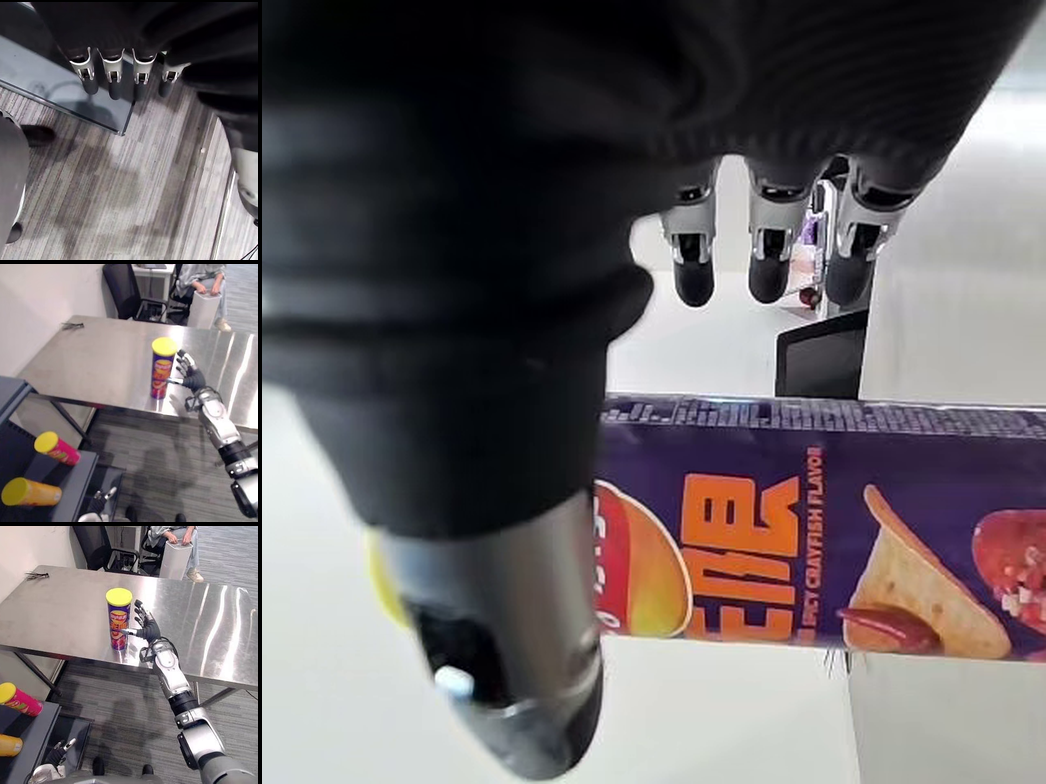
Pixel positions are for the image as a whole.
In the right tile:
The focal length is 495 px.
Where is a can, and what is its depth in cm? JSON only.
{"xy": [923, 530], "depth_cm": 9.3}
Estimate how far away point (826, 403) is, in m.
0.105
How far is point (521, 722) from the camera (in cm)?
7.3
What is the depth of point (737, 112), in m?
0.061
